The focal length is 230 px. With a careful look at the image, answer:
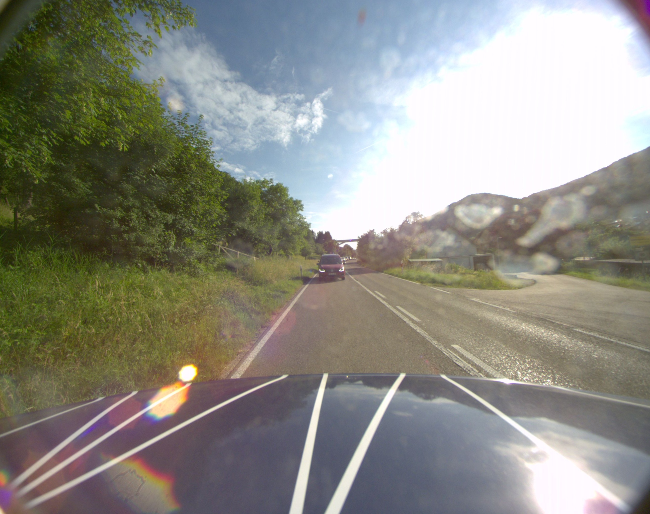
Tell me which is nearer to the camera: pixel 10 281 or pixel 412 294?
pixel 10 281

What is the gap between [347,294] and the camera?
9955 mm

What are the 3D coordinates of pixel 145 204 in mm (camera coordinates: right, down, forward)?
(-5642, -1730, 7136)

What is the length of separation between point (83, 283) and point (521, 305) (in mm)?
11738

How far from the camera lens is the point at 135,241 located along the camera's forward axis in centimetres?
667

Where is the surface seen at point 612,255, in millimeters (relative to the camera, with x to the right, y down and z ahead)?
(44825, -648, 35821)

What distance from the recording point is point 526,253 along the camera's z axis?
3991 cm

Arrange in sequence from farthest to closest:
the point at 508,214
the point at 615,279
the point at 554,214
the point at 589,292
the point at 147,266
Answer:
1. the point at 508,214
2. the point at 554,214
3. the point at 615,279
4. the point at 589,292
5. the point at 147,266

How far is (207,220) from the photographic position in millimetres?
11208

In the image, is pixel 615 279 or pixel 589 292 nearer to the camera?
pixel 589 292

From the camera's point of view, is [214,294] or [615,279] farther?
[615,279]

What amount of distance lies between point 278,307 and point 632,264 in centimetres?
2949

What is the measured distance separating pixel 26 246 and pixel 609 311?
1607 cm

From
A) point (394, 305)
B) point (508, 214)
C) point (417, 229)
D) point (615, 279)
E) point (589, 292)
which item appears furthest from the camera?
point (508, 214)

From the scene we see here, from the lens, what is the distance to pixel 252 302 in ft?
24.1

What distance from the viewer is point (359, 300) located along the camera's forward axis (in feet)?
28.4

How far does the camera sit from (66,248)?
5.65 m

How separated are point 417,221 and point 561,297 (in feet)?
80.8

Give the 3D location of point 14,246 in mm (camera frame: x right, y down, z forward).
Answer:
(-7683, -315, 5623)

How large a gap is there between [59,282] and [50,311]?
157cm

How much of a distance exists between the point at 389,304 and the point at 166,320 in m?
6.18

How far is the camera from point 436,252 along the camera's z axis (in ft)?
144

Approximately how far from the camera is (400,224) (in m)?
33.5
